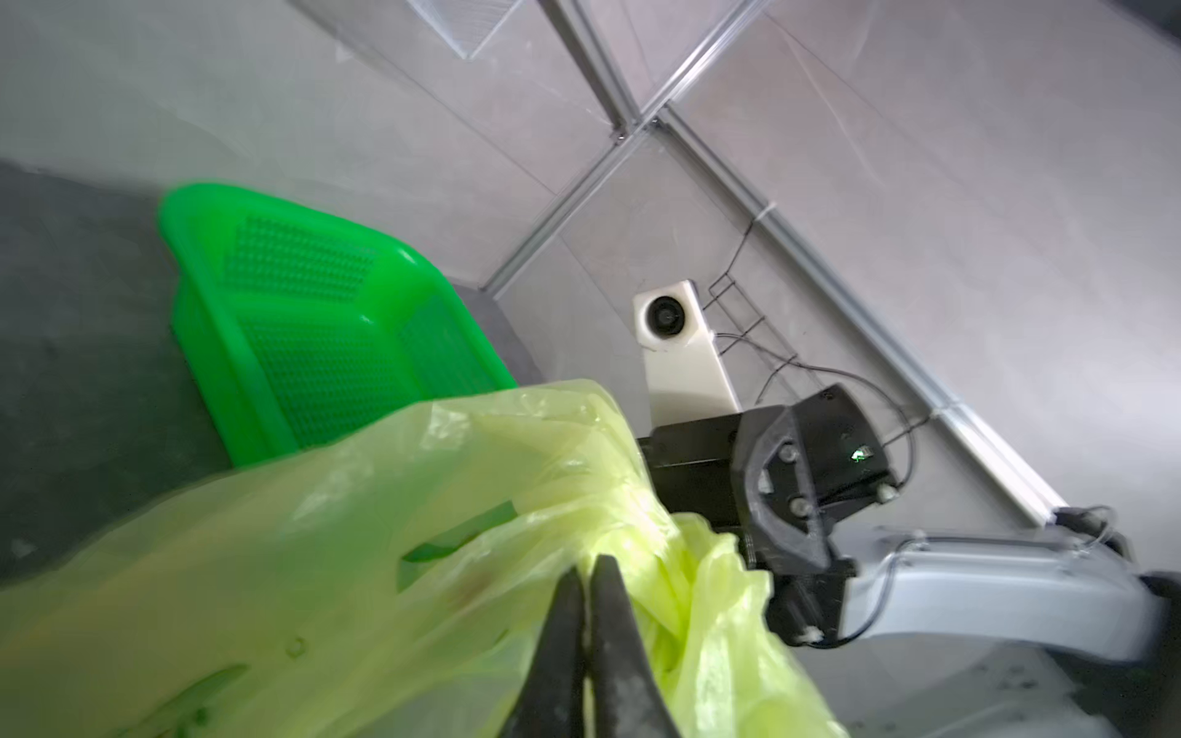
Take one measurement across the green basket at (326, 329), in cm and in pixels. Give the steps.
True size ≈ 24.2 cm
Opposite edges: (177, 338), (429, 263)
Size in pixels = √((429 - 177)² + (338 - 263)²) = 263 px
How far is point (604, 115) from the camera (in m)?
0.73
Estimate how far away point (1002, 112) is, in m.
0.59
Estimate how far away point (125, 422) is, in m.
0.26
